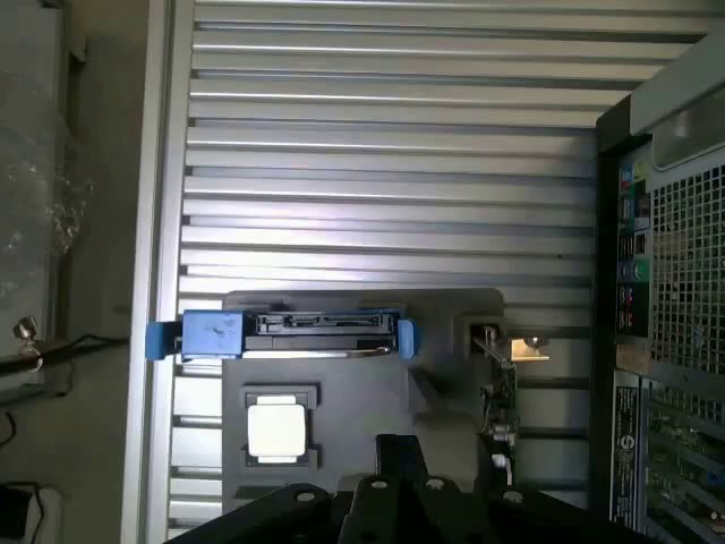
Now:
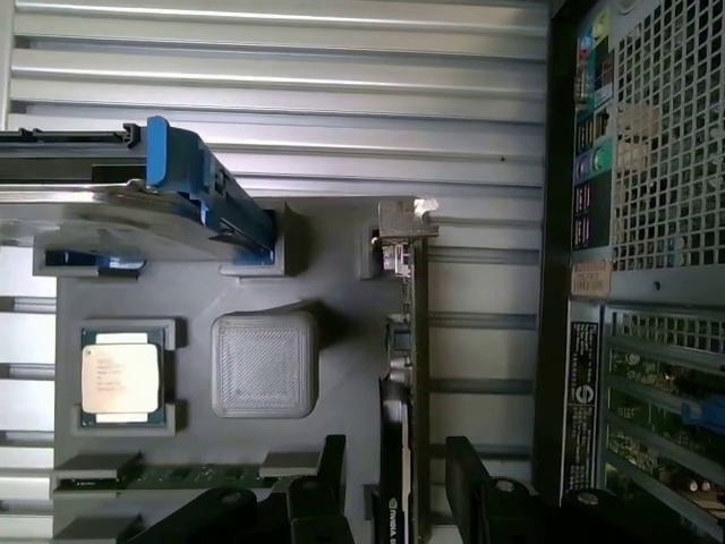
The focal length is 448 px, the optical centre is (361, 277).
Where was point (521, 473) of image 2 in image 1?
[579, 501]
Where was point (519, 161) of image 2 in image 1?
[572, 258]
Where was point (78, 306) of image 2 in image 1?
[241, 374]
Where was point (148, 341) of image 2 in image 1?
[296, 402]
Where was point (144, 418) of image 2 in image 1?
[293, 460]
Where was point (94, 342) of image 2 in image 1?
[256, 403]
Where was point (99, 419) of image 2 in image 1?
[260, 460]
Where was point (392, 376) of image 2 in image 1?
[496, 437]
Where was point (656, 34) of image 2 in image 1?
[683, 198]
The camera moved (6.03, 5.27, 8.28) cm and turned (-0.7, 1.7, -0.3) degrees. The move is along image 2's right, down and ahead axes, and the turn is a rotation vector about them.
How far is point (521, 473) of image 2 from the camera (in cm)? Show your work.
Same point in image 1: (579, 501)
Lens distortion: small
Corrected for the turn = (579, 501) rotated by (0.7, -1.7, 0.3) degrees = (560, 492)
Shift in x = 560 - 521 = 39 px
Pixels from centre = 560 - 361 = 199 px
Depth = (focal length × move right - pixels from centre × move ahead) / shift = (448 × 6.03 - 199 × 8.28) / 39 = (2701.44 - 1647.72) / 39 = 1053.72 / 39 = 27.0 cm
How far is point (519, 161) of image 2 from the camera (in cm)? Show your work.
Same point in image 1: (572, 258)
Lens distortion: small
Corrected for the turn = (572, 258) rotated by (0.7, -1.7, 0.3) degrees = (556, 254)
Shift in y = 254 - 161 = 93 px
Pixels from centre = 254 - 277 = -23 px
Depth = (focal length × move down - pixels from centre × move ahead) / shift = (448 × 5.27 - (-23) × 8.28) / 93 = (2360.96 - (-190.44)) / 93 = 2551.4 / 93 = 27.4 cm
